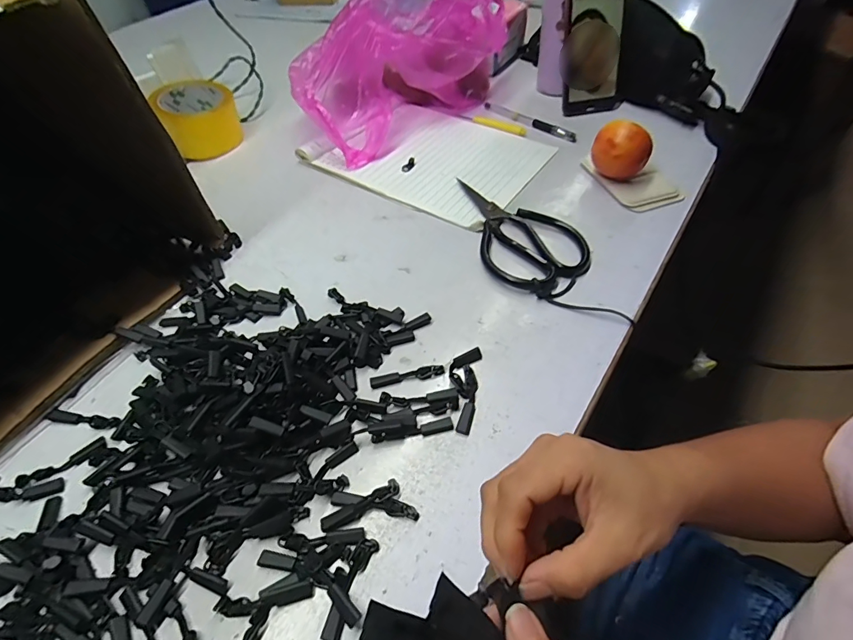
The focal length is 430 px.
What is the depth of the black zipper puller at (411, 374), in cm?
33.8
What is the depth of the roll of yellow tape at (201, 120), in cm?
57.3
